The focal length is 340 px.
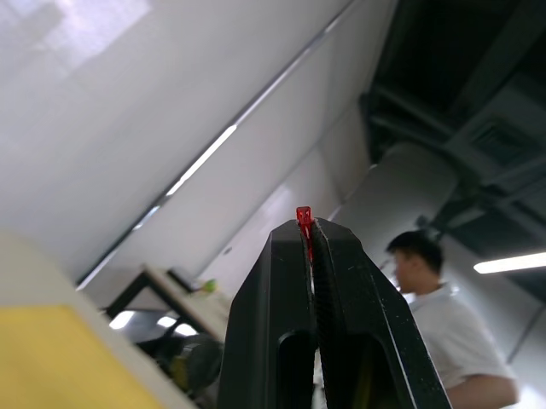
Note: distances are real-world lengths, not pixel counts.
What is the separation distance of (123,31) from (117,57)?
0.071 meters

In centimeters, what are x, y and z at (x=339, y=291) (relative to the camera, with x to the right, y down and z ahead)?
(1.3, 1.8, 6.5)

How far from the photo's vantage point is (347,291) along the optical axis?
65 millimetres

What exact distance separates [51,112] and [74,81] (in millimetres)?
102

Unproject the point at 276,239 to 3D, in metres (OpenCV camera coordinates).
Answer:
(0.001, 0.010, 0.077)

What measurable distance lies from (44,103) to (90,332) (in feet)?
1.976

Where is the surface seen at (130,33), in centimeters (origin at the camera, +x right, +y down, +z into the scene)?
(-39.3, -45.9, 92.7)

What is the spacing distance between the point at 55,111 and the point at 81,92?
3.31 inches

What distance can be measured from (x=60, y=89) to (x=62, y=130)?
0.387ft

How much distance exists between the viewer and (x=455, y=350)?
966 mm

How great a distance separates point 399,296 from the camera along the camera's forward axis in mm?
66

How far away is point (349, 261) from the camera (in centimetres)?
7.2

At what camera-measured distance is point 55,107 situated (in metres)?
0.879

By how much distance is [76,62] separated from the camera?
859mm

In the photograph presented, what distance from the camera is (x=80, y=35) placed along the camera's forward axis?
2.737 ft

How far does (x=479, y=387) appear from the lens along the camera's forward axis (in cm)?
91.1

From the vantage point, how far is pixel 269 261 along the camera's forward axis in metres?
0.072
